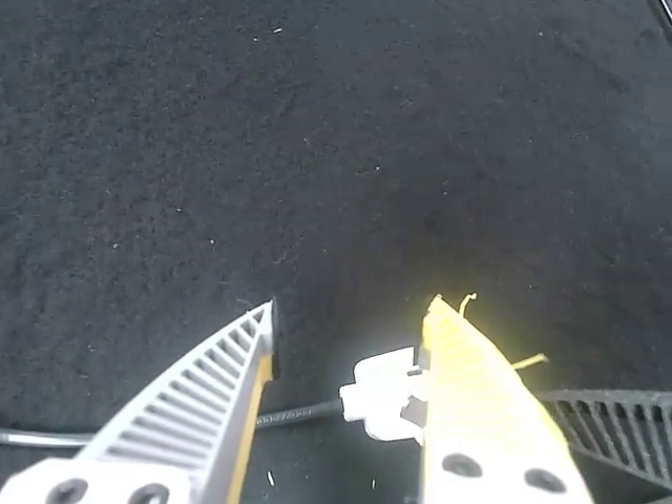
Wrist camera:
Input: Is the spot at (37,201) at less than 10 centimeters from the camera?
Output: no
Input: Less than 40 centimeters between the lens and the spot at (320,140)?
Output: yes
Input: Which one is farther, camera-wise: the spot at (145,84) or the spot at (379,415)?
Output: the spot at (145,84)
Input: What's the distance to the spot at (387,229) from the camera position in centimetres?
Output: 21.1 centimeters
Input: Check: the spot at (316,218) nearer than 9.1 centimeters to camera?
Output: no
Input: Taking depth into account, what's the distance between the spot at (37,201) and the spot at (379,415) in centimetres?
Output: 15.5 centimeters
